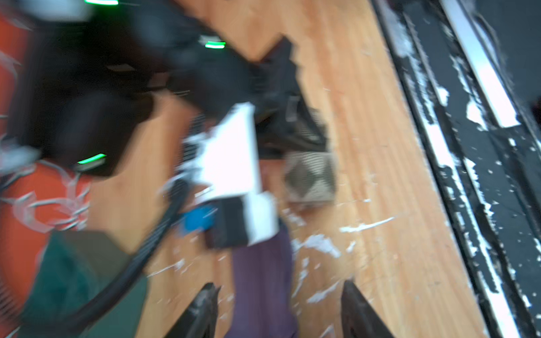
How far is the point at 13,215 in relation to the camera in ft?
1.615

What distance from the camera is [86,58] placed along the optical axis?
5.31 inches

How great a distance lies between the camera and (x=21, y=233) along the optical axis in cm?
49.5

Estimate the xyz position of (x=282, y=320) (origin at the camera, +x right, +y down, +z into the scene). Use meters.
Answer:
(0.013, 0.147, 0.235)

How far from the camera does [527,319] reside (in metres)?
0.153

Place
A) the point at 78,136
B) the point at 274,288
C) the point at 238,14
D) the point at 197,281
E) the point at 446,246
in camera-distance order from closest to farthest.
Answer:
the point at 78,136
the point at 446,246
the point at 274,288
the point at 197,281
the point at 238,14

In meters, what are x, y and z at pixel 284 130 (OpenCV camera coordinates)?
(0.011, -0.027, 0.172)

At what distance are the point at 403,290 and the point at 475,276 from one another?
53mm

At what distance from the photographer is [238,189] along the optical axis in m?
0.148

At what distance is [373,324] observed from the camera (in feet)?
0.237

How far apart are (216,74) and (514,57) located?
0.238 meters

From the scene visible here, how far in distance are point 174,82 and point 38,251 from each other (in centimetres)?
61.3

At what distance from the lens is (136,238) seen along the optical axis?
1.403 ft

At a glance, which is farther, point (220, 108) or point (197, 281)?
point (197, 281)

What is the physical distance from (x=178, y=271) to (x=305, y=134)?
28.6cm

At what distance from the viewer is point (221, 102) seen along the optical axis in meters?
0.162

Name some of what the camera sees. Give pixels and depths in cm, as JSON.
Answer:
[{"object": "purple sock", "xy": [263, 322], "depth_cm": 24.5}]

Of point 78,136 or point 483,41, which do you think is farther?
point 483,41
